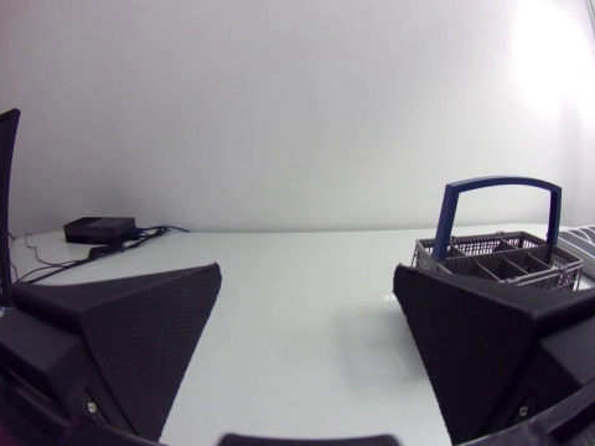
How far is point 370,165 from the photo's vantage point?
2.508 ft

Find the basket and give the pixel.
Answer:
(493,253)

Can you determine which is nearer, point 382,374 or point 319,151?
point 382,374

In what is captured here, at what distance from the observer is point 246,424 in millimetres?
219

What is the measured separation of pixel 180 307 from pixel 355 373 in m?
0.28

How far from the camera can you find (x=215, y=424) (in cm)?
21.5

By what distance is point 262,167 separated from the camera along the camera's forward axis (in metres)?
0.77

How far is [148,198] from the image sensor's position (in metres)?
0.80

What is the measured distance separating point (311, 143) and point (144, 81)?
563 millimetres

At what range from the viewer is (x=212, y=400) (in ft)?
0.81

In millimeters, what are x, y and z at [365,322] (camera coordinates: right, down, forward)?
(97, 146, 383)

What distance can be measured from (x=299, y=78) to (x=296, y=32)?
142mm

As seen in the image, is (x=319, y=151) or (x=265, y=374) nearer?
(x=265, y=374)

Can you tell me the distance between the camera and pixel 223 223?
32.32 inches

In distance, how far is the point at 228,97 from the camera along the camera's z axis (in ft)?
2.35

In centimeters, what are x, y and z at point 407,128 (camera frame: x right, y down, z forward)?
(31.5, -27.0, 73.0)

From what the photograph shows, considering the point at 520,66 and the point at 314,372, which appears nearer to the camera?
the point at 314,372

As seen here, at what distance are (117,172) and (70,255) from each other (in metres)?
0.32
